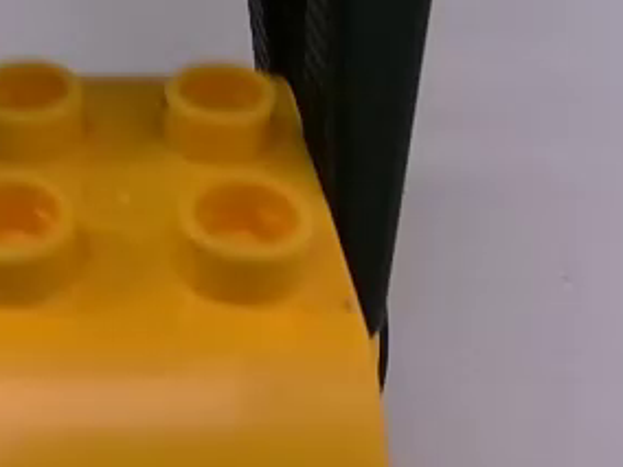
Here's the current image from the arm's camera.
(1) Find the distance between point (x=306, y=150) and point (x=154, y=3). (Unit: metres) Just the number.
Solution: 0.160
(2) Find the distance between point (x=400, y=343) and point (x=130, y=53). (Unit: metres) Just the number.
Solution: 0.100
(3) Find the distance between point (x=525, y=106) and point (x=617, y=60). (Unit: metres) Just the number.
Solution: 0.038
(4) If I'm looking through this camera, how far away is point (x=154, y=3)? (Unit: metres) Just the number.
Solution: 0.221
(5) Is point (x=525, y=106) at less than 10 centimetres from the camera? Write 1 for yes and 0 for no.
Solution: 0
